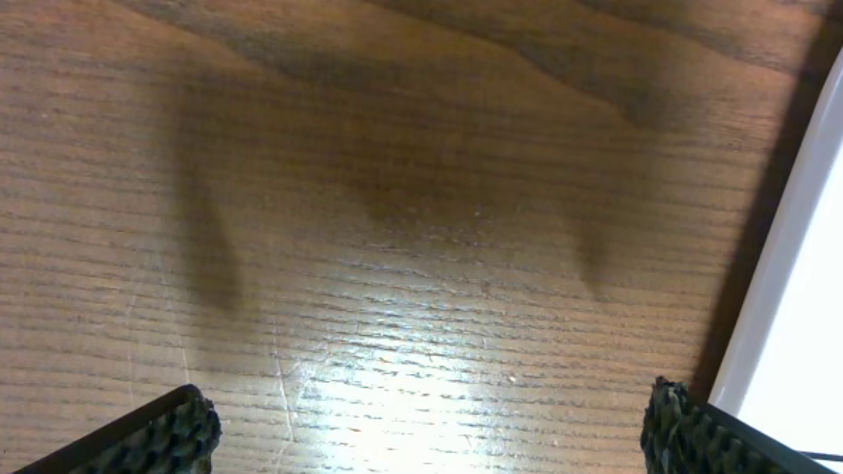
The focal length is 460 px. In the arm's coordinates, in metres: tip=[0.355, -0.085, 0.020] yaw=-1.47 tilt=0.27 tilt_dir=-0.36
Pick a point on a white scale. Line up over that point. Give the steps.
White scale: at (797, 386)
Where the gripper would land: (415, 351)
Offset right in the picture: about 0.094 m
Offset up in the picture: about -0.002 m
Picture right, in the arm's axes = (cos(yaw), sin(yaw)) = (cos(-1.47), sin(-1.47)) = (0.101, -0.995)
Picture up, in the arm's axes = (-sin(yaw), cos(yaw)) = (0.995, 0.101)
Move = offset right * picture right + offset up * picture up = 0.094 * (0.101, -0.995) + (-0.002) * (0.995, 0.101) = (0.008, -0.094) m
New position = tip + move = (0.355, -0.085) + (0.008, -0.094) = (0.363, -0.179) m
Length of the move = sqrt(0.008^2 + (-0.094)^2) = 0.094 m
Lined up before moving (within 0.02 m)? 0.094 >= 0.02, so no
